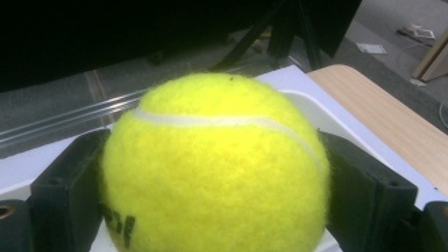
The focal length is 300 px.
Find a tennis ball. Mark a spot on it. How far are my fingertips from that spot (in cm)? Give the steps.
Where the fingertips would meet: pixel (205, 145), depth ≈ 11.2 cm
Tennis ball: pixel (214, 183), depth ≈ 6.8 cm
Forward = object depth - fingertip depth = 6.8 - 11.2 = -4.4 cm
Right of the fingertips ≈ -0.1 cm
Down from the fingertips ≈ 0.6 cm
Distance = √(forward² + right² + down²) = √((-4.4)² + (-0.1)² + 0.6²) = 4.4 cm
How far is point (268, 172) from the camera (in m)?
0.069
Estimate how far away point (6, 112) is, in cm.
124.7
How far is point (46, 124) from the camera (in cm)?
120.4
